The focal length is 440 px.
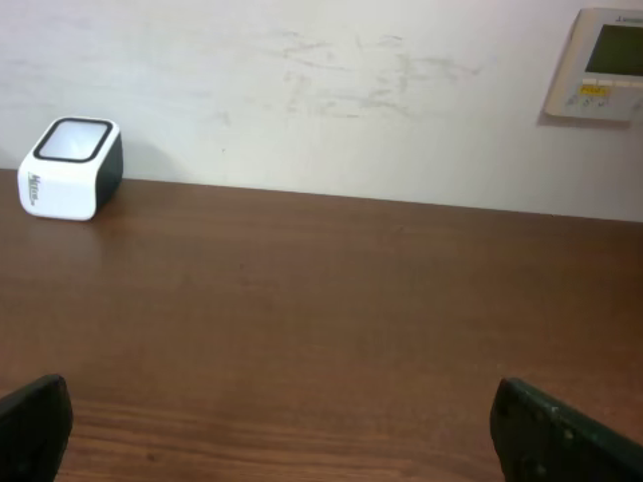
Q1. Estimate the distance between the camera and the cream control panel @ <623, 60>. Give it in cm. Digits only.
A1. 56.5

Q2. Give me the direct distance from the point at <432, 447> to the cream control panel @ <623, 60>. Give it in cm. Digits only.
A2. 53.7

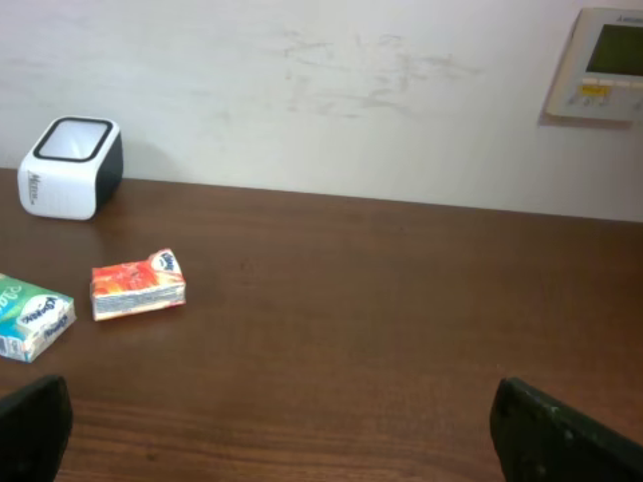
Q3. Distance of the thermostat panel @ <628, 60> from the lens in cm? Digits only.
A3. 56.5

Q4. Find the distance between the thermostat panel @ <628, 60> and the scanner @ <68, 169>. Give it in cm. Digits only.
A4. 67.8

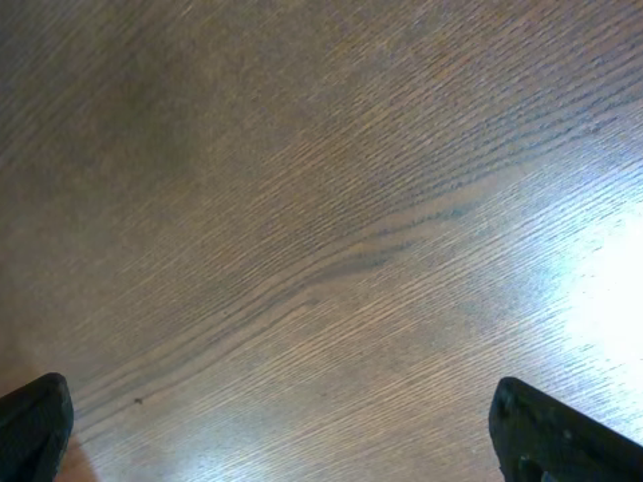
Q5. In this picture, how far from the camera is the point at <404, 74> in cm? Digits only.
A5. 22.3

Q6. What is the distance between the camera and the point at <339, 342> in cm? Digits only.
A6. 26.2

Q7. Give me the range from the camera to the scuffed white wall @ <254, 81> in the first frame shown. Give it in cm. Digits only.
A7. 55.8

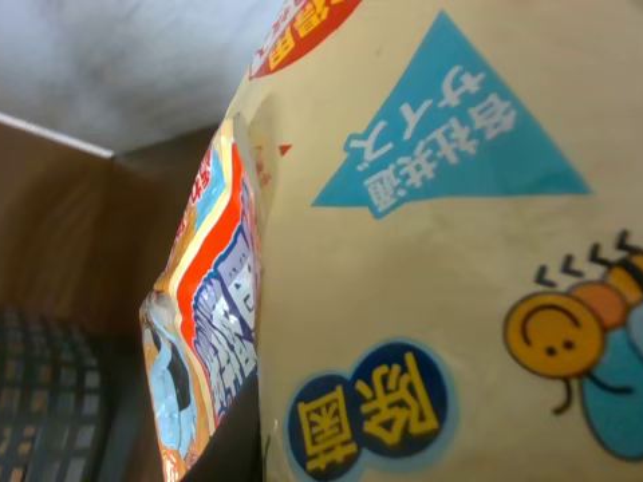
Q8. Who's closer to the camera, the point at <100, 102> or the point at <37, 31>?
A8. point at <37, 31>

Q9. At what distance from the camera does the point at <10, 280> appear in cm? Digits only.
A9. 63.8

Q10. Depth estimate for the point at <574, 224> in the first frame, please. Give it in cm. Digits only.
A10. 64.9

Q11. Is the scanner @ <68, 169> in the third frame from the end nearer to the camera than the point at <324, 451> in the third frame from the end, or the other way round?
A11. point at <324, 451> in the third frame from the end

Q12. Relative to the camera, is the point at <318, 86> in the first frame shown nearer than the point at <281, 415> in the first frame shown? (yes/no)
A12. no

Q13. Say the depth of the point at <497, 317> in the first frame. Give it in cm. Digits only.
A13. 42.7

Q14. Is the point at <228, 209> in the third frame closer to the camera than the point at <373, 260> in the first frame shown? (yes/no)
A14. yes

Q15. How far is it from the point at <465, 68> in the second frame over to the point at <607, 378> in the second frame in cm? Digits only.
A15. 38.5

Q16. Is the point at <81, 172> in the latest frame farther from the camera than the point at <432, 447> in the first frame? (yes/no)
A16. yes

